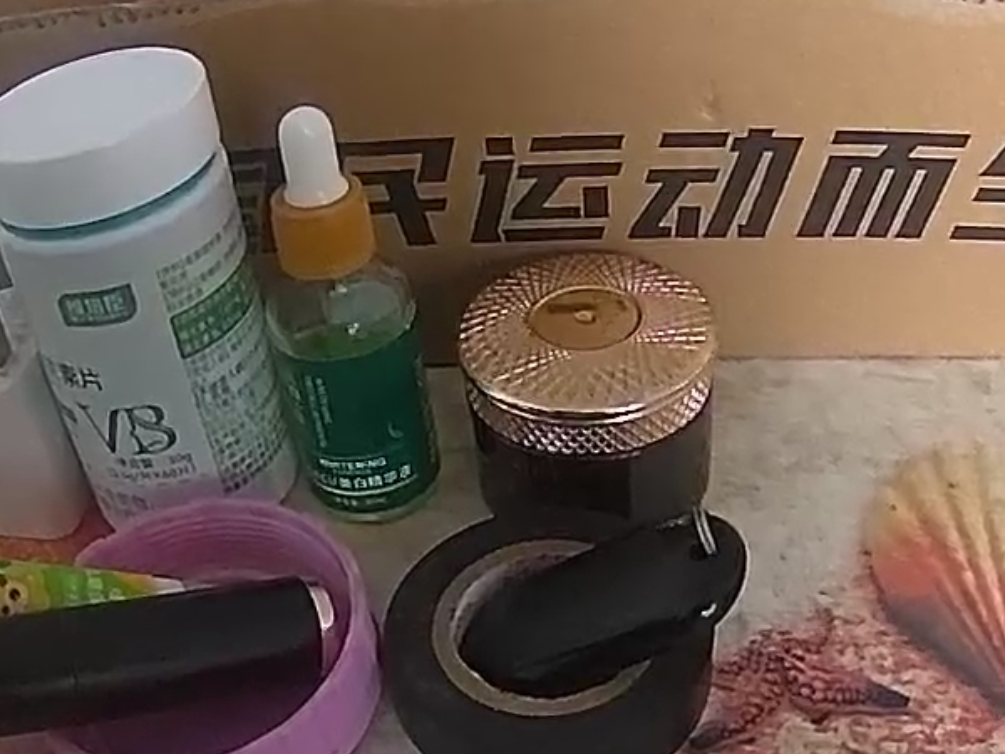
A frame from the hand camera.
Q: Listing them right to left as the camera sees them, which should I name first, the dropper bottle at (x=339, y=307) or the tape roll? Format: JSON
A: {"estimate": "the tape roll"}
Q: A curtain drawn sideways across the camera's view hides the tape roll sooner than the white pill bottle at (x=106, y=180). Was it drawn from the right or left? Format: JSON
A: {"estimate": "right"}
Q: In image coordinates where y increases downward, which object has the smaller y value: the gold-lidded jar or the tape roll? Format: JSON
A: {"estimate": "the gold-lidded jar"}
Q: If a divider is placed between the dropper bottle at (x=339, y=307) and the gold-lidded jar, on which side of it in the image does the gold-lidded jar end up, right or left? Format: JSON
A: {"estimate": "right"}
Q: A horizontal scan of the image sees the white pill bottle at (x=106, y=180) before the gold-lidded jar. At which edge, right or left, does the scan finish? Format: JSON
A: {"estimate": "right"}
Q: If a horizontal line swept down the image from its top edge, which would it touch first, the tape roll or the gold-lidded jar? Format: JSON
A: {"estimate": "the gold-lidded jar"}
